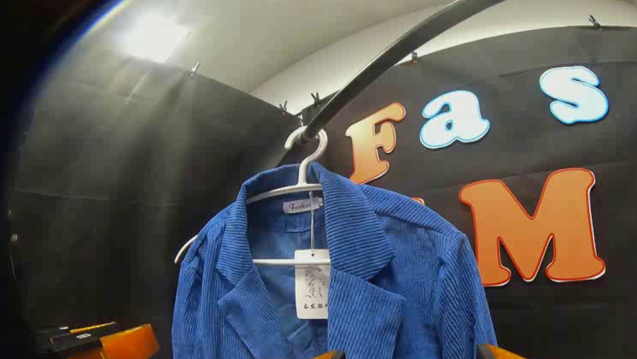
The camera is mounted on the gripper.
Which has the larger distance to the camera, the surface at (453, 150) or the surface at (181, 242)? the surface at (181, 242)
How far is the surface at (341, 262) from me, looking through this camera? 24.4 centimeters
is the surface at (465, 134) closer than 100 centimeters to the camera yes
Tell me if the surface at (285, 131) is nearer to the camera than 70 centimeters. no
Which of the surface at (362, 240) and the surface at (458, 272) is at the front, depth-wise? the surface at (458, 272)
